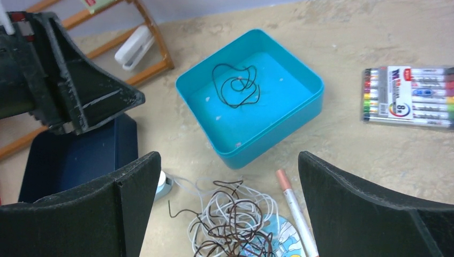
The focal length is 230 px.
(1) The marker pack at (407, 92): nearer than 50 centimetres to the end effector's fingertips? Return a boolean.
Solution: true
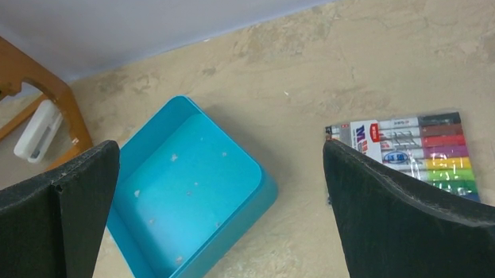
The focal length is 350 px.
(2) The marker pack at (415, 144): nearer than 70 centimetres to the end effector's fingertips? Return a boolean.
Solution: true
